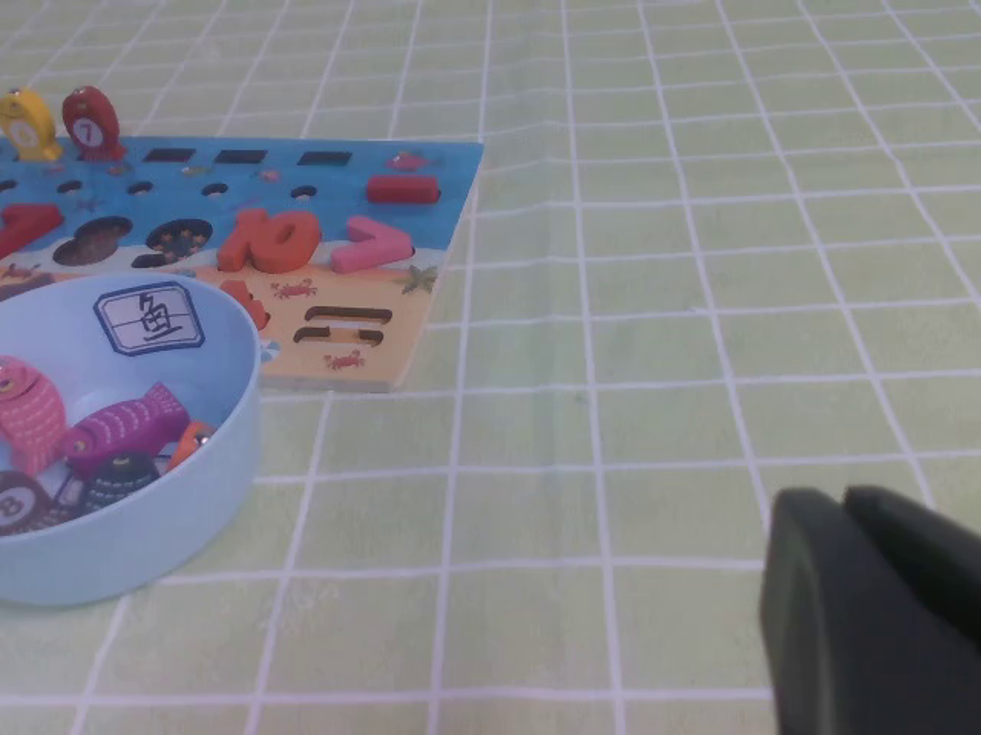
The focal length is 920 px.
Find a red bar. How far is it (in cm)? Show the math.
Location: (402, 187)
Edges: (365, 189), (439, 189)
Span in pixels = 439 - 365 = 74 px
True span ≈ 3.4 cm
Distance from the camera = focal length × true span / span in pixels = 920 × 3.4 / 74 = 42.3 cm
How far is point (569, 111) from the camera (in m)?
0.491
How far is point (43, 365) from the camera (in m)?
0.332
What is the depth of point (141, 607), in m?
0.277
